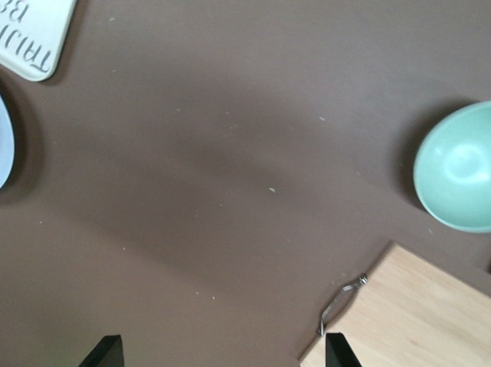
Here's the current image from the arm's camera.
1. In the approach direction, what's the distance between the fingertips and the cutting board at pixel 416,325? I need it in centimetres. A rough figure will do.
28cm ahead.
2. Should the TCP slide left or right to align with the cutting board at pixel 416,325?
Right.
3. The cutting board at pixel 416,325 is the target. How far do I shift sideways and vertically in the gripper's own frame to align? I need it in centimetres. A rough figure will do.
Shift 24cm to the right and 13cm down.
